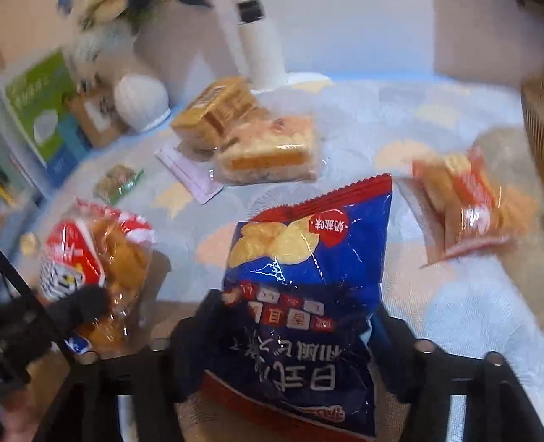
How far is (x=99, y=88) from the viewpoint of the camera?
14.20 inches

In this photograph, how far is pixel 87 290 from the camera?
10.6 cm

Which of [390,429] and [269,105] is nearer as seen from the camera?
[390,429]

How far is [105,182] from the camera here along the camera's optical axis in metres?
0.253

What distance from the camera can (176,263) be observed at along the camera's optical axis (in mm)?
170

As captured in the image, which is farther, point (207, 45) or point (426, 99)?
point (207, 45)

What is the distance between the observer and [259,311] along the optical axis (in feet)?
0.306

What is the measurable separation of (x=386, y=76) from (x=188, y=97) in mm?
344

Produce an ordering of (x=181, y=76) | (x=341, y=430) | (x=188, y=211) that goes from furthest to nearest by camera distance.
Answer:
(x=181, y=76), (x=188, y=211), (x=341, y=430)

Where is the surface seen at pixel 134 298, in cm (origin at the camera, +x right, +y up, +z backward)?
(-8.0, -4.4, -12.9)

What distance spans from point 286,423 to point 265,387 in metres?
0.030

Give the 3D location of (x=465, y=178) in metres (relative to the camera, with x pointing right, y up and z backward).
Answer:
(0.107, 0.025, -0.113)

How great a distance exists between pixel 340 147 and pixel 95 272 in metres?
0.197

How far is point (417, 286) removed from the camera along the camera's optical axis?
0.382 ft

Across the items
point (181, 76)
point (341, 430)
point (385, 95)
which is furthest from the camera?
point (181, 76)

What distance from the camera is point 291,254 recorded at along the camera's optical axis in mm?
101

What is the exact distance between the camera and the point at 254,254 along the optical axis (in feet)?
0.349

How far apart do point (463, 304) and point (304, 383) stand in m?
0.091

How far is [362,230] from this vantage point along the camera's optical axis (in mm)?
98

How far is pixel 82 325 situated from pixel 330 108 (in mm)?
267

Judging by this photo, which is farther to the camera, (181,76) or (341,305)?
(181,76)

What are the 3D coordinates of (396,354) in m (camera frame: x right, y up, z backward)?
(0.040, -0.043, -0.069)

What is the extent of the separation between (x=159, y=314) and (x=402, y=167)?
198mm
